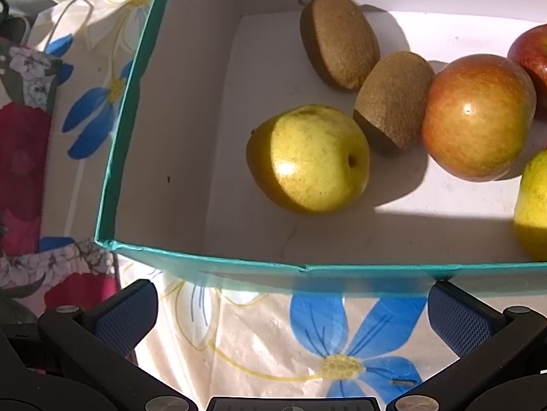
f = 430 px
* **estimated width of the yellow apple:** 6.0 centimetres
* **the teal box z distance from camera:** 19.0 centimetres
